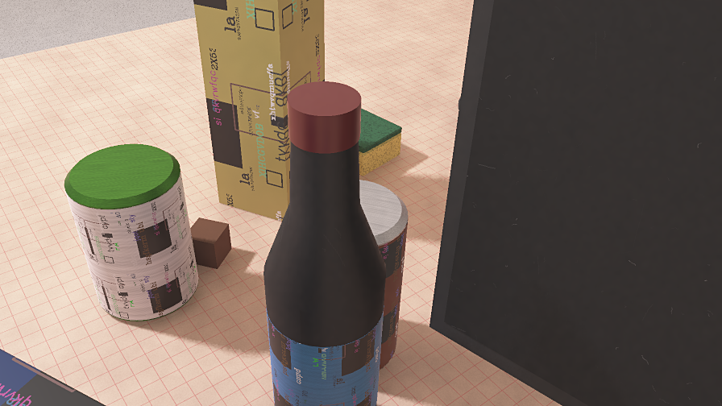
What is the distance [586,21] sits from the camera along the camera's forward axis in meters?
0.229

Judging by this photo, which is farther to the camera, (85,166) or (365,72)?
(365,72)

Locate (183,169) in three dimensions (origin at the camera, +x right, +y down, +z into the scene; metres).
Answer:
(-0.173, -0.033, 0.624)

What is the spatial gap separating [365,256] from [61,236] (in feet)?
1.159

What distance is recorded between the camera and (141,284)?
1.446ft

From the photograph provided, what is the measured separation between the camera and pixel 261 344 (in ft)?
1.483

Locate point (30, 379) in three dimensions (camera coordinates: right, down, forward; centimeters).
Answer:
(-12.1, 6.5, 23.4)

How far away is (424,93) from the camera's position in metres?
0.769

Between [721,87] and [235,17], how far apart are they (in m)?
0.343

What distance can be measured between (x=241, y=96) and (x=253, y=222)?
4.59 inches

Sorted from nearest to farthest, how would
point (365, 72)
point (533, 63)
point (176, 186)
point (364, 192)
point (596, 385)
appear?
point (533, 63) < point (596, 385) < point (364, 192) < point (176, 186) < point (365, 72)

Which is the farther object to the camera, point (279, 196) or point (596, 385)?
point (279, 196)

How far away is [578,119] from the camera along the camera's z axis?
9.77 inches

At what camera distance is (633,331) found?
0.277 metres

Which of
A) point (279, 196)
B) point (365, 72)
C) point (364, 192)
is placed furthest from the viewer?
point (365, 72)

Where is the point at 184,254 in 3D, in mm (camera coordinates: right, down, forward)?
(-125, 37, 457)

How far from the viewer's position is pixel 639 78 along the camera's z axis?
0.741 ft

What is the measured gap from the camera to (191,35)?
0.887m

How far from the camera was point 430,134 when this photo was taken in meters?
0.691

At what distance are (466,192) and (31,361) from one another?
323 mm

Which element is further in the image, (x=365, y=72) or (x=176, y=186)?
(x=365, y=72)

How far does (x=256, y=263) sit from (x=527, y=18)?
335 mm
